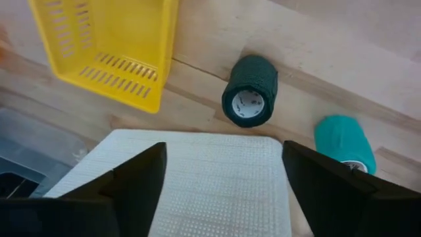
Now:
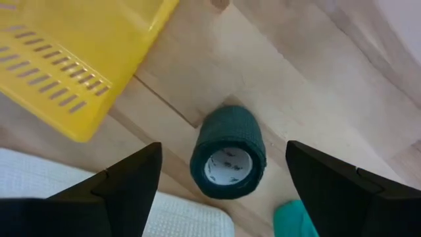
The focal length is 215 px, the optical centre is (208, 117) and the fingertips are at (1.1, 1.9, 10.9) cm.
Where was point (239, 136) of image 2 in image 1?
[245, 82]
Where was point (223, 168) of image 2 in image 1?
[250, 105]
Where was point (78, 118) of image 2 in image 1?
[149, 99]
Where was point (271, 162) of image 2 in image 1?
[296, 90]
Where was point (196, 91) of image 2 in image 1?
[217, 54]
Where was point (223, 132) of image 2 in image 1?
[236, 81]
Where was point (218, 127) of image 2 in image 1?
[235, 77]
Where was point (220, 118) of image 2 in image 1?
[237, 69]
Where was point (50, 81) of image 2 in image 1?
[127, 81]
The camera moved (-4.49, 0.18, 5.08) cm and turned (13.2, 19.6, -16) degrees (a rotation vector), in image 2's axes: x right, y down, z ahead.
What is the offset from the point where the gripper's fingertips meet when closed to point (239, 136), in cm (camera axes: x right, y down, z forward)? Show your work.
Match in image 1: (245, 82)
Lens distortion: small
Without the rotation = (245, 82) rotated by (-13.2, -19.6, 16) degrees = (173, 133)
Disparity in x = 173 - 239 = -66 px
Pixels from centre = 173 - 208 = -35 px
Depth = (focal length * move right - pixels from centre * move ahead) / disparity = (215 * (-4.49) - (-35) * 5.08) / (-66) = (-965.35 - (-177.8)) / (-66) = -787.55 / (-66) = 11.9 cm
Right of the camera = (x - centre x) * depth / focal length = (239 - 208) * 11.9 / 215 = 1.7 cm
Down from the camera = (y - centre y) * depth / focal length = (136 - 117) * 11.9 / 215 = 1.1 cm
From the fingertips = (right, down, depth) - fingertips = (1.7, 1.1, 11.9) - (1.1, 1.9, 10.9) = (0.6, -0.8, 1.0) cm
Would closing now pinch that exact spot? maybe
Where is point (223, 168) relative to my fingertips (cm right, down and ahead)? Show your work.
Match in image 1: (250, 105)
Lens distortion: small
Without the rotation = (250, 105) rotated by (-13.2, -19.6, 16) degrees = (171, 157)
Disparity in x = 171 - 223 = -52 px
Pixels from centre = 171 - 208 = -37 px
Depth = (focal length * move right - pixels from centre * move ahead) / disparity = (215 * (-4.49) - (-37) * 5.08) / (-52) = (-965.35 - (-187.96)) / (-52) = -777.39 / (-52) = 14.9 cm
Right of the camera = (x - centre x) * depth / focal length = (223 - 208) * 14.9 / 215 = 1.0 cm
Down from the camera = (y - centre y) * depth / focal length = (168 - 117) * 14.9 / 215 = 3.5 cm
From the fingertips = (right, down, depth) - fingertips = (1.0, 3.5, 14.9) - (1.1, 1.9, 10.9) = (-0.1, 1.6, 4.0) cm
Would closing now pinch that exact spot? no
